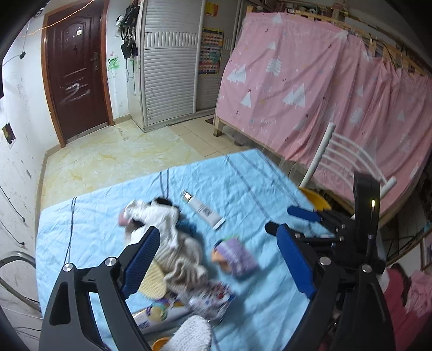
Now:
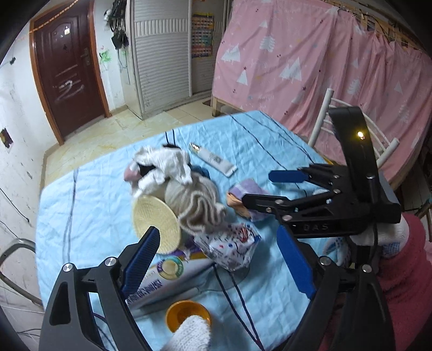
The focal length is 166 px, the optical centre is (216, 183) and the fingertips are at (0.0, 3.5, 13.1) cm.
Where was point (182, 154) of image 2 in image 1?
[171, 216]
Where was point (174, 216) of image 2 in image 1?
[161, 273]
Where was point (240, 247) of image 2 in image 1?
[216, 304]
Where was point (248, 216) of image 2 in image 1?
[229, 271]
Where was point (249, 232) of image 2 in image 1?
[225, 291]
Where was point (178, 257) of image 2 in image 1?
[163, 304]
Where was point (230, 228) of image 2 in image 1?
[210, 286]
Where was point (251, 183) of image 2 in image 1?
[235, 243]
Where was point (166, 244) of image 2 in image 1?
[154, 292]
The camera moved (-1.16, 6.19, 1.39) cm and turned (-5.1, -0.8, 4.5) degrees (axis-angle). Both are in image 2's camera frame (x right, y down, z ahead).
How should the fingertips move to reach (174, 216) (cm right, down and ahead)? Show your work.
In image 1: (161, 273)
Lens distortion: too large to triangulate
Estimated depth ~ 16.0 cm
Right of the camera ~ -4.2 cm
Down from the camera ~ 3.3 cm
Offset = (right, down, depth) - fingertips = (-4.2, 3.3, 16.0) - (0.0, 3.5, 13.1) = (-4.2, -0.2, 2.9) cm
Between the fingers? no
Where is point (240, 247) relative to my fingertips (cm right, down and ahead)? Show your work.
In image 1: (216, 304)
Lens distortion: too large to triangulate
Estimated depth ~ 15.2 cm
Right of the camera ~ 2.3 cm
Down from the camera ~ 6.2 cm
Offset = (right, down, depth) - fingertips = (2.3, 6.2, 15.2) - (0.0, 3.5, 13.1) = (2.3, 2.7, 2.1) cm
Between the fingers? no
